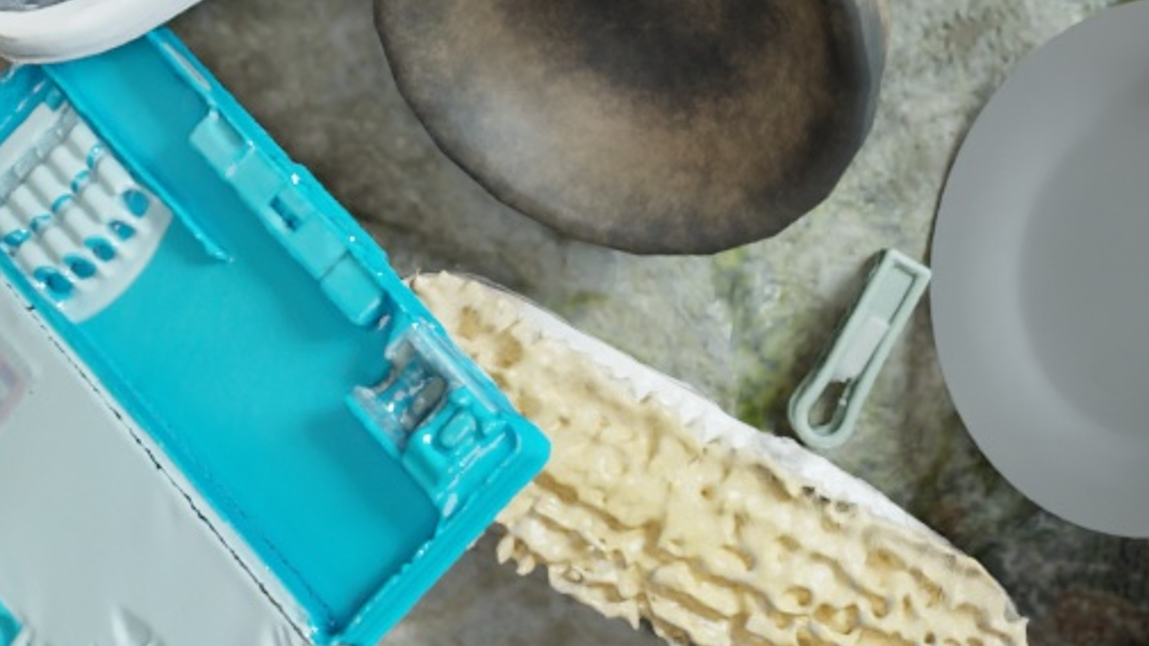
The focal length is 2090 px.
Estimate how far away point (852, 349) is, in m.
0.725
